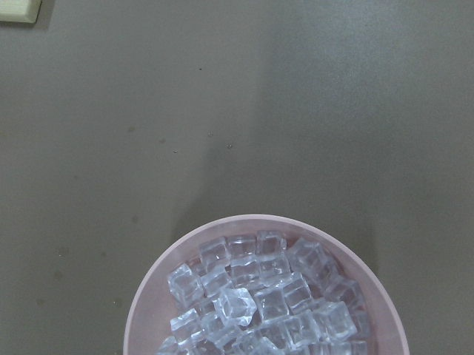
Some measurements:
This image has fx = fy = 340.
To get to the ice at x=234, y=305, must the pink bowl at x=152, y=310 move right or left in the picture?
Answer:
Right.
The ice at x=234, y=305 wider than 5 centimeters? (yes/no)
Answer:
No.
